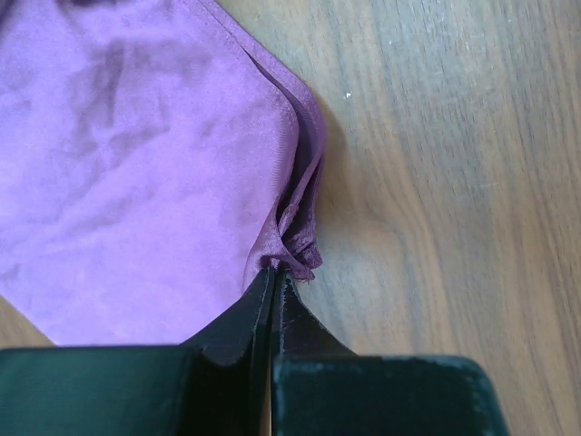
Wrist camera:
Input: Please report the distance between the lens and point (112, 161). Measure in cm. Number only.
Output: 21.1
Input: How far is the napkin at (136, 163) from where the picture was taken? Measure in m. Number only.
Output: 0.208
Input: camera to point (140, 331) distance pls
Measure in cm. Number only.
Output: 24.3
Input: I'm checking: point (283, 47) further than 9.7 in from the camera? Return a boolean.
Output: false
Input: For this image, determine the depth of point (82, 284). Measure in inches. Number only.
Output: 9.6
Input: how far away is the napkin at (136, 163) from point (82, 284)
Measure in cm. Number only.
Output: 10.1
